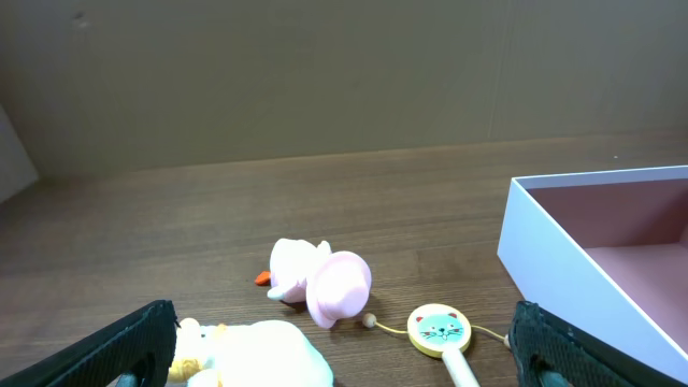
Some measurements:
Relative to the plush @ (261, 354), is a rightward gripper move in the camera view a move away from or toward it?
Away from
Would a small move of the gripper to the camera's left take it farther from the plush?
No
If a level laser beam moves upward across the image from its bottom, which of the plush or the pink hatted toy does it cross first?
The plush
